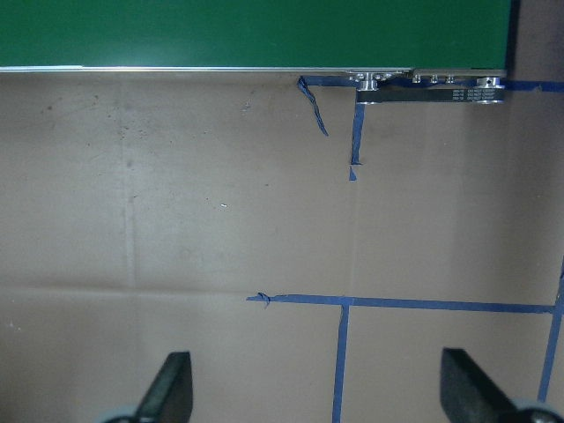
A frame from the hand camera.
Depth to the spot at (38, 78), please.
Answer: 43.4 centimeters
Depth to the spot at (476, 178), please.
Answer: 43.6 centimeters
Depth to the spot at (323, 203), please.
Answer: 44.9 centimeters
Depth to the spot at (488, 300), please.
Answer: 46.3 centimeters
